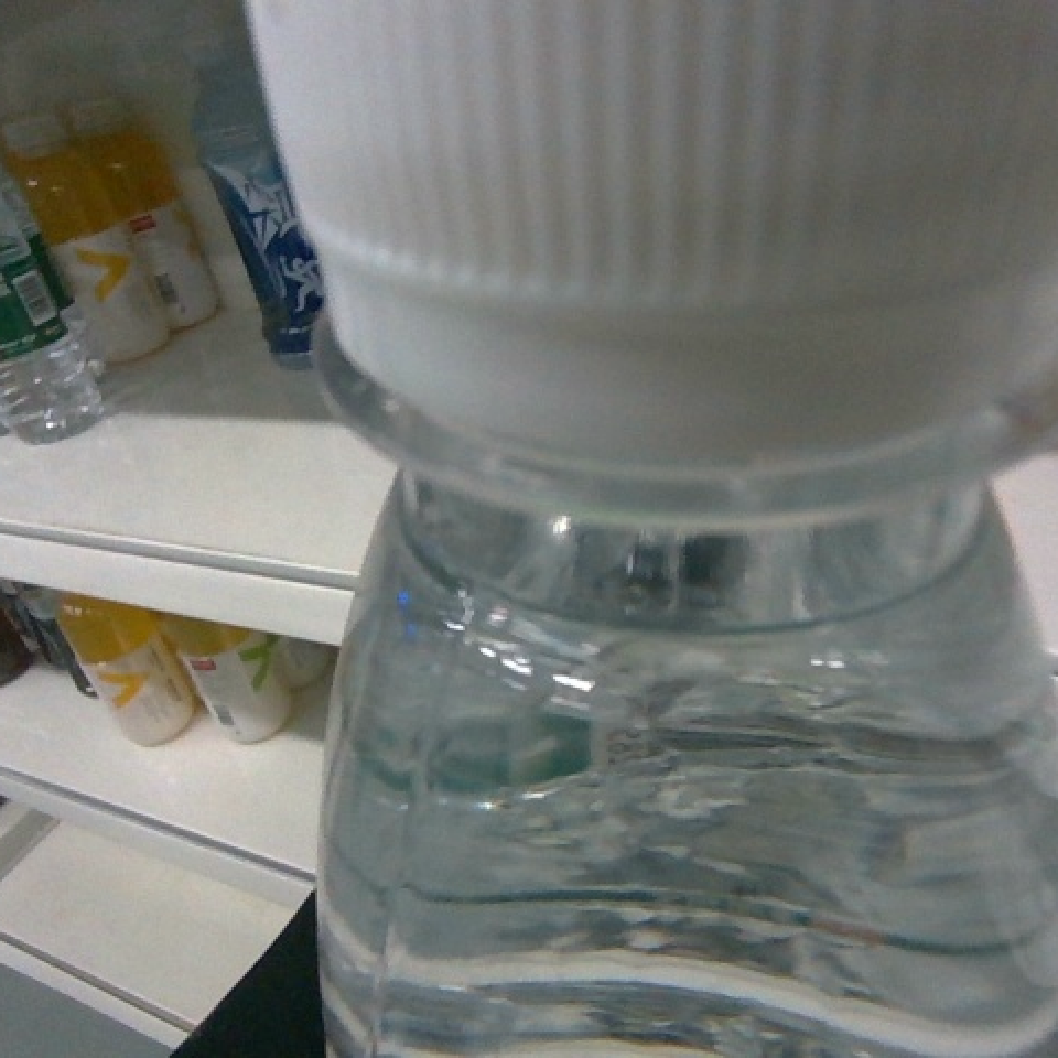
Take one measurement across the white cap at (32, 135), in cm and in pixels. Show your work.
True size ~ 4.1 cm
Opposite edges: (7, 144), (62, 126)
Apparent size = sqrt((62 - 7)**2 + (144 - 126)**2) = 58 px
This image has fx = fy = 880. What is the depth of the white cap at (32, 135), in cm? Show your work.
Distance = focal length * true size / apparent size = 880 * 4.1 / 58 = 62.2 cm
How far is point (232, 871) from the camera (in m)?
0.673
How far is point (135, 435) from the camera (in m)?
0.595
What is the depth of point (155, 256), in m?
0.712
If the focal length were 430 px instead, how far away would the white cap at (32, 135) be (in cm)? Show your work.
Distance = focal length * true size / apparent size = 430 * 4.1 / 58 = 30.4 cm
